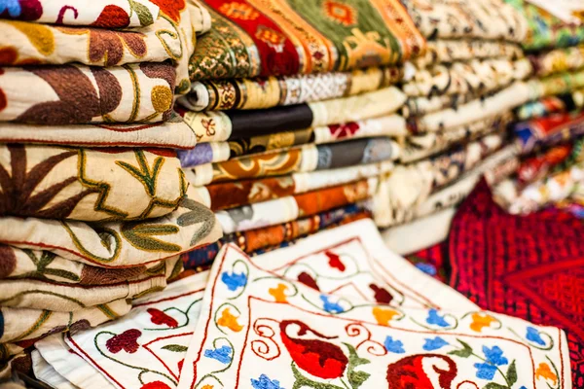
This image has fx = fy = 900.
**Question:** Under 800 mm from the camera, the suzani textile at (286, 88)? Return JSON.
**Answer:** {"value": false}

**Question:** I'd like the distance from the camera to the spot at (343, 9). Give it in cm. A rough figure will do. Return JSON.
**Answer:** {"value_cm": 168}

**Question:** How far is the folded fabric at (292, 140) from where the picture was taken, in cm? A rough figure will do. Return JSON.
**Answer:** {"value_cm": 155}

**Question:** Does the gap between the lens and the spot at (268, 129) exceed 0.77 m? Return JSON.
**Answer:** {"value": true}

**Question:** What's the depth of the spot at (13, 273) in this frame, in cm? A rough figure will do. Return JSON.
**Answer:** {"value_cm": 114}

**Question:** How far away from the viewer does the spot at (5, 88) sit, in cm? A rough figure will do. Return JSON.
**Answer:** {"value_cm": 109}

